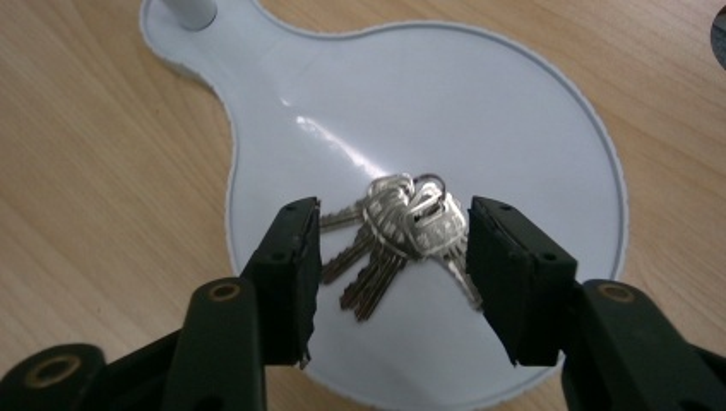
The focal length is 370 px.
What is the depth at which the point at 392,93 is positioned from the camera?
170 millimetres

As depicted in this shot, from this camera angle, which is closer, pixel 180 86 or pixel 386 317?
pixel 386 317

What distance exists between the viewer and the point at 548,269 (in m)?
0.069

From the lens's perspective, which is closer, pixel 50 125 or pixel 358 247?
pixel 358 247

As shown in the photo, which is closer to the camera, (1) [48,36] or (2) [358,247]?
(2) [358,247]

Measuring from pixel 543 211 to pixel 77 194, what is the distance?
0.223m

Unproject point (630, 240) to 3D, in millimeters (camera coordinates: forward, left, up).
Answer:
(161, -117, -15)

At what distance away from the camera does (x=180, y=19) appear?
178mm

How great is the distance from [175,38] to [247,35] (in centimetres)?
3.6

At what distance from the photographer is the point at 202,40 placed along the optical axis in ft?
0.597

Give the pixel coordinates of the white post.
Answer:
(189,9)

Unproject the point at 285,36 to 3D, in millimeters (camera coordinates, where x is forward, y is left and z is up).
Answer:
(180, 37, 81)

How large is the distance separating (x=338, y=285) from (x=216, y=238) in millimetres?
66

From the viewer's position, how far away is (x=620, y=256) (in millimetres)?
148

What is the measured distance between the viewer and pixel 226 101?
17.4 centimetres

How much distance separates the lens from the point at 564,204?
0.155m

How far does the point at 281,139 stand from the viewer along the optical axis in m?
0.170

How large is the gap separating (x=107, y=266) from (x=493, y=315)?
0.182 meters
